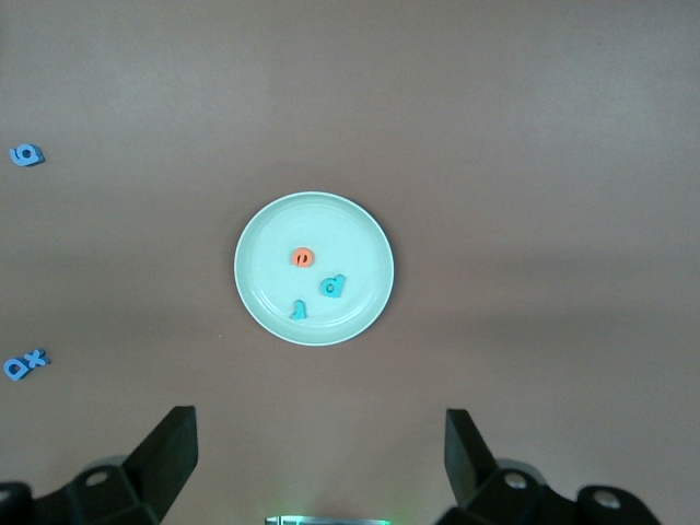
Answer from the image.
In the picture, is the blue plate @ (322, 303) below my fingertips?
no
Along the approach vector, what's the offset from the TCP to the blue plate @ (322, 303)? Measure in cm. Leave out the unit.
39.3
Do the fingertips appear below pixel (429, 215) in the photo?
yes
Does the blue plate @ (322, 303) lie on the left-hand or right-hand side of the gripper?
left
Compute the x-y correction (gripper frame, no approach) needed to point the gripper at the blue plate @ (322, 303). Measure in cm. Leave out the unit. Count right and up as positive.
(-2.6, -3.8)
